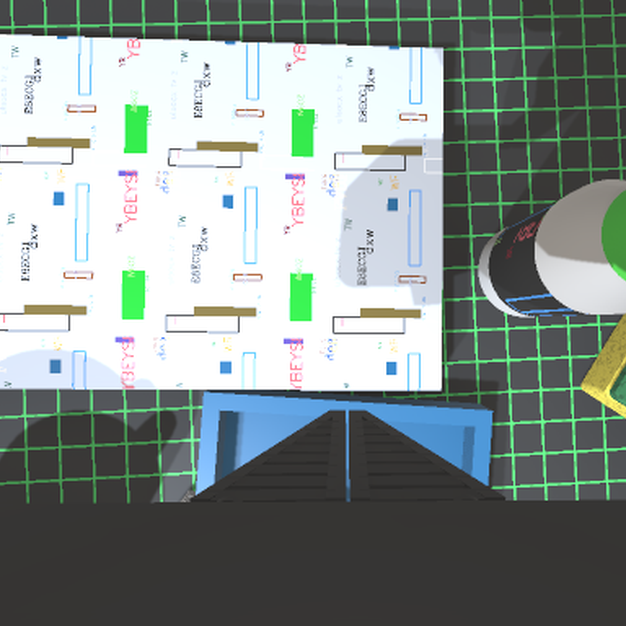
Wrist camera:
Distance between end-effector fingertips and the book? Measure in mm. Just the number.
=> 123
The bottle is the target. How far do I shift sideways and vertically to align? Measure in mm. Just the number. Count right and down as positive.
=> (70, -46)
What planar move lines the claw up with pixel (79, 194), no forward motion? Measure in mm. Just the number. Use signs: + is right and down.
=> (-106, -61)
